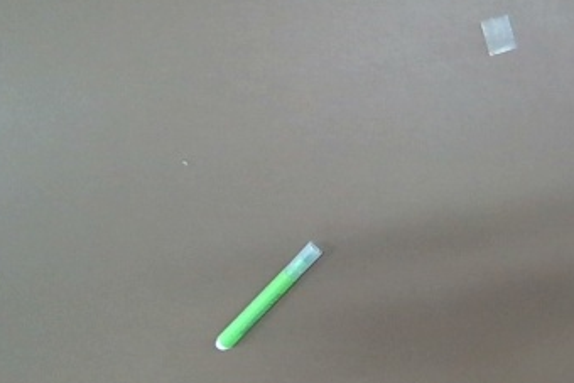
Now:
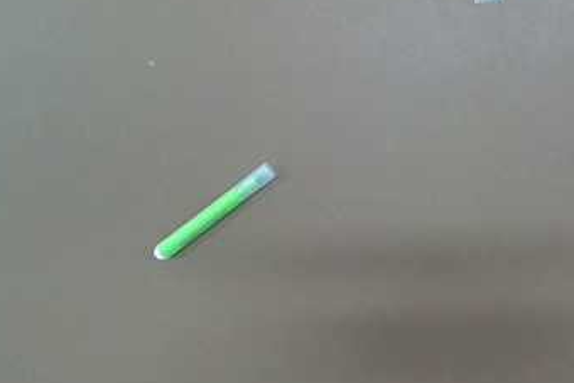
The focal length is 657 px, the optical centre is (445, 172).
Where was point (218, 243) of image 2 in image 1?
[277, 326]
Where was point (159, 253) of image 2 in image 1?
[221, 344]
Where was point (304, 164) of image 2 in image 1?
[348, 237]
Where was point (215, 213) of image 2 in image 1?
[269, 298]
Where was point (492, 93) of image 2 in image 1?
[520, 140]
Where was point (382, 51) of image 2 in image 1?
[407, 116]
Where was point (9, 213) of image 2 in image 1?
[71, 327]
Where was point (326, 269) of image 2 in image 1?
[385, 334]
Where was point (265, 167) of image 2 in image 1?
[311, 246]
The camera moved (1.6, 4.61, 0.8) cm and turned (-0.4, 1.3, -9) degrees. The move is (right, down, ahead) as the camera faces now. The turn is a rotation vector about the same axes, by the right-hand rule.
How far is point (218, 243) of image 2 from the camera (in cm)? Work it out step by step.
In image 1: (277, 326)
Lens distortion: small
Without the rotation = (277, 326) rotated by (0.4, -1.3, 9) degrees = (240, 293)
Shift in y = 293 − 243 = 50 px
Pixels from centre = 293 − 172 = 121 px
Depth = (focal length × move down − pixels from centre × move ahead) / shift = (657 × 4.61 − 121 × 0.8) / 50 = (3028.77 − 96.8) / 50 = 2931.97 / 50 = 58.6 cm
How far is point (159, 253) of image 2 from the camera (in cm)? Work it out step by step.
In image 1: (221, 344)
Lens distortion: small
Without the rotation = (221, 344) rotated by (0.4, -1.3, 9) degrees = (181, 302)
Shift in y = 302 − 253 = 49 px
Pixels from centre = 302 − 172 = 130 px
Depth = (focal length × move down − pixels from centre × move ahead) / shift = (657 × 4.61 − 130 × 0.8) / 49 = (3028.77 − 104) / 49 = 2924.77 / 49 = 59.7 cm
